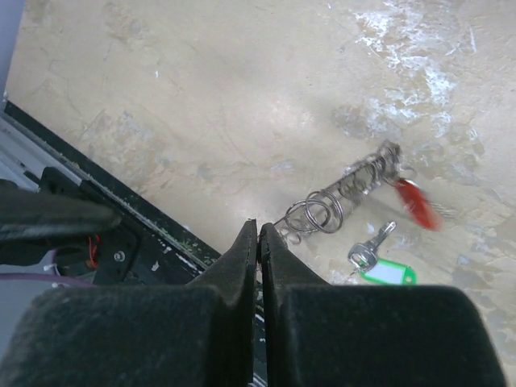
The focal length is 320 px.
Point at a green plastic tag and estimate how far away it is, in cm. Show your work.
Location: (388, 272)
Opposite edges: (371, 268), (415, 280)
Size in the image = √((415 − 371)² + (280 − 268)²) = 46 px
True size ≈ 3.8 cm
Distance from the camera = focal length × true size ÷ size in the image = 320 × 3.8 ÷ 46 = 26.4 cm
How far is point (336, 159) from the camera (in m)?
0.294
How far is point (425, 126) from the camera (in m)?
0.262
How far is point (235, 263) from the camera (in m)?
0.095
